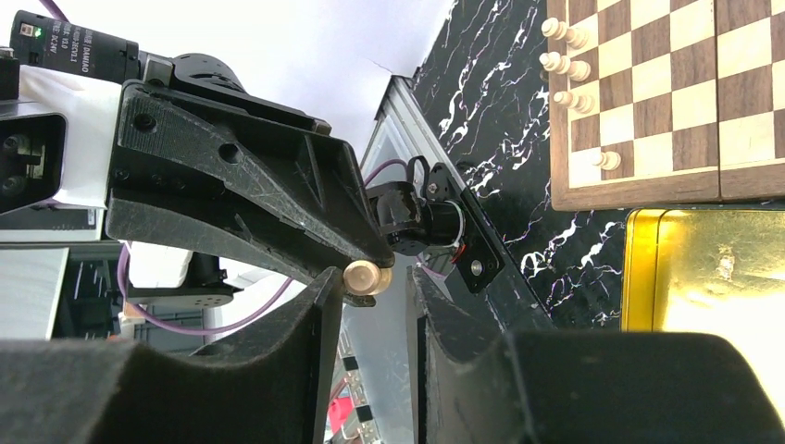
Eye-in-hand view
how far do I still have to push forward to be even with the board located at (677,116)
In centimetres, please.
17.2 centimetres
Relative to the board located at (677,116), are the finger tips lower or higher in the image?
lower
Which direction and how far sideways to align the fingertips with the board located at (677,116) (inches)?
8.9 inches to the right
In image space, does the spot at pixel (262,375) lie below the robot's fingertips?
yes
